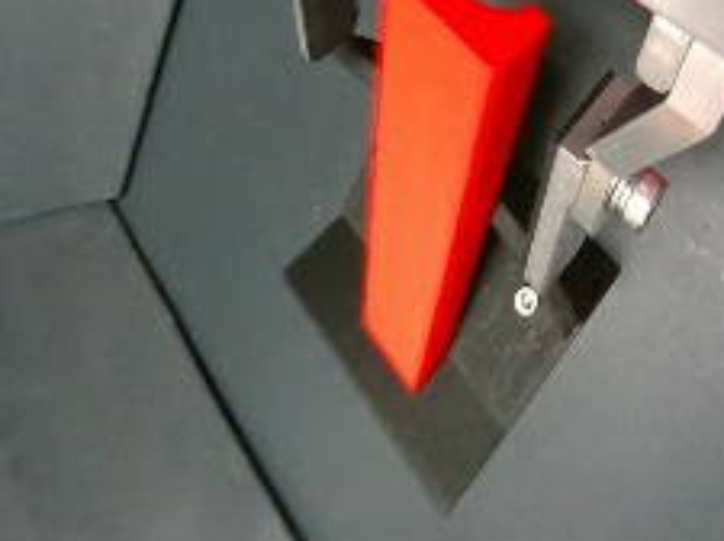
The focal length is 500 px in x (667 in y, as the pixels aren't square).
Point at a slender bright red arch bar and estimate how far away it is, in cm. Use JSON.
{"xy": [455, 75], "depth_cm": 12.3}
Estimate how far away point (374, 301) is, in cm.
22.4
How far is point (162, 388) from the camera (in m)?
0.346
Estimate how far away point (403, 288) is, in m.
0.196
